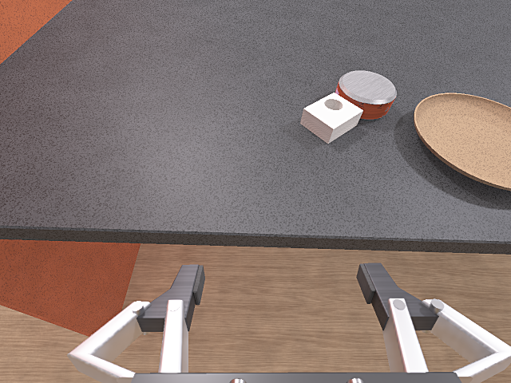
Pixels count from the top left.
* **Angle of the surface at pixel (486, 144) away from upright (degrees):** 90
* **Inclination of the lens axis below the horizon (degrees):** 53
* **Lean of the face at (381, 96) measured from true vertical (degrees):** 88
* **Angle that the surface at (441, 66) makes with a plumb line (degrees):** 90
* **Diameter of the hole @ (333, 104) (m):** 0.026
